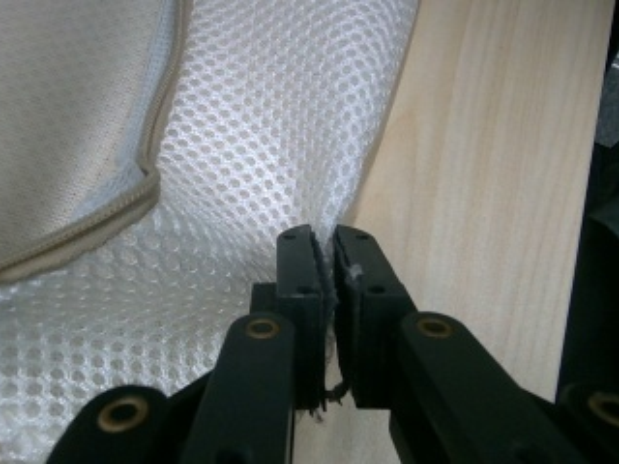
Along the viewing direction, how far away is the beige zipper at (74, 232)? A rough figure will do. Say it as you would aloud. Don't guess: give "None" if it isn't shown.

Four inches

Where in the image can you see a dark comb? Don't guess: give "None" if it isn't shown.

None

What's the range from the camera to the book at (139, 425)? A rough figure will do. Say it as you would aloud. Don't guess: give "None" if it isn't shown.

None

